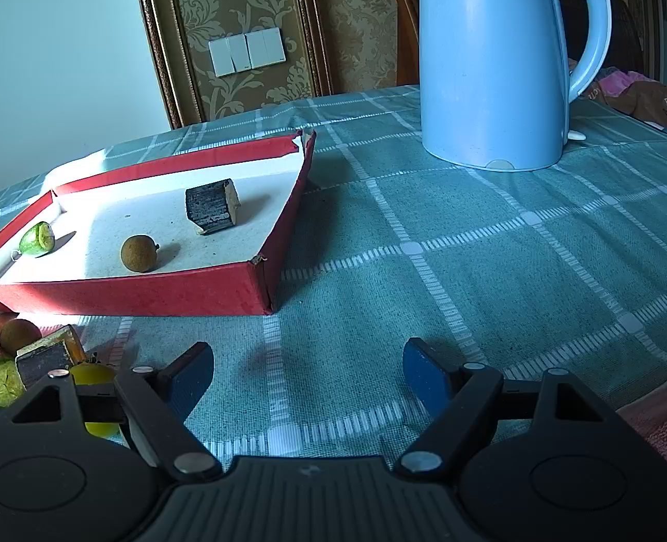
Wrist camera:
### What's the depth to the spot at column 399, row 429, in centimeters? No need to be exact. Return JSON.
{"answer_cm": 14}

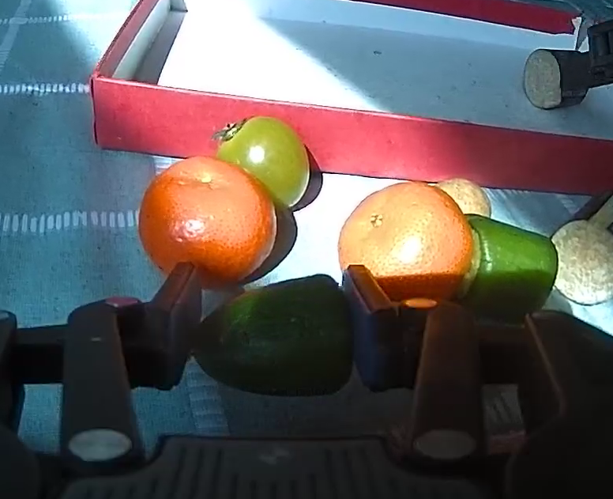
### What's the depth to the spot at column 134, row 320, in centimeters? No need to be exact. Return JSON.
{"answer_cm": 10}

